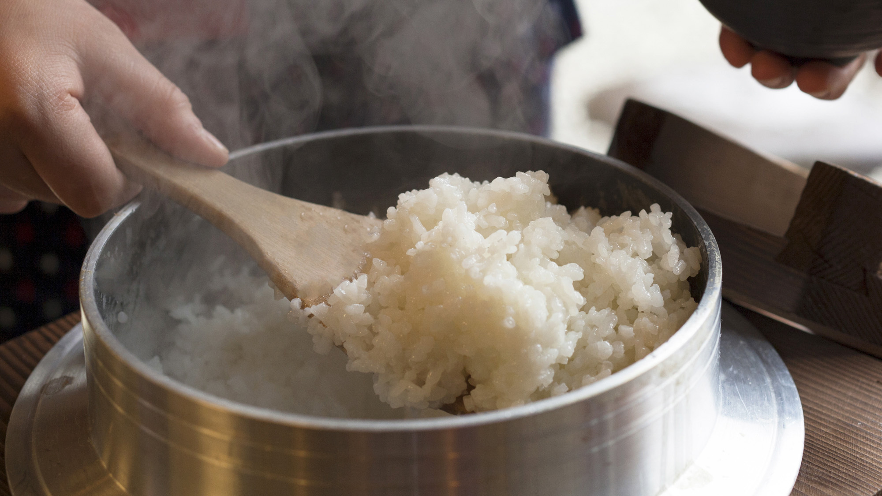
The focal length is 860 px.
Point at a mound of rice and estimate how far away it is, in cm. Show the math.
Position in the image: (506, 295)
Endpoints: (294, 316), (697, 270)
Size in pixels = √((697 − 294)² + (316 − 270)²) = 406 px
True size ≈ 14.3 cm
Distance = focal length × true size ÷ size in pixels = 860 × 14.3 ÷ 406 = 30.3 cm
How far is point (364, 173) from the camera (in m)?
0.42
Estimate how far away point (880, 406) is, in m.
0.33
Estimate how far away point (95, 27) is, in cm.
35.8
